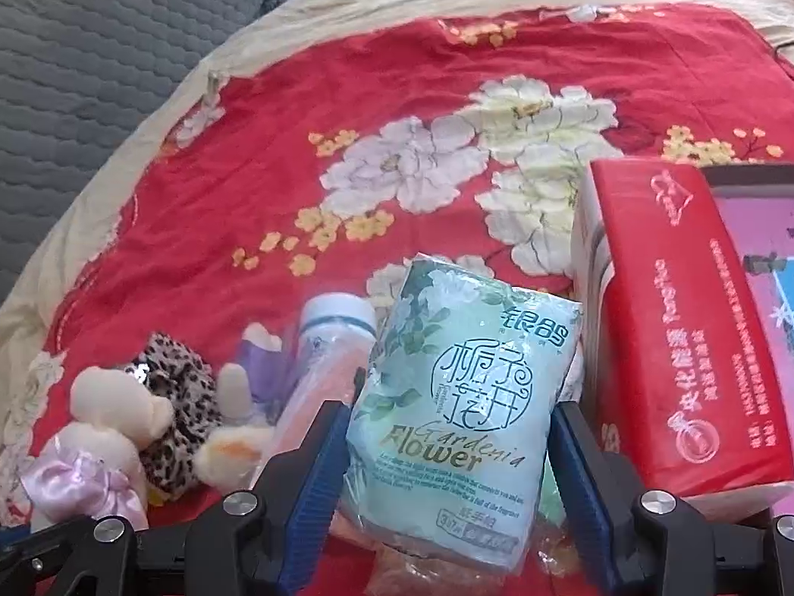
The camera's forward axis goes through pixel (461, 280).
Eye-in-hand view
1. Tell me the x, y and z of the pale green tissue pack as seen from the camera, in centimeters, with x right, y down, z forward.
(0.4, 1.7, 11.4)
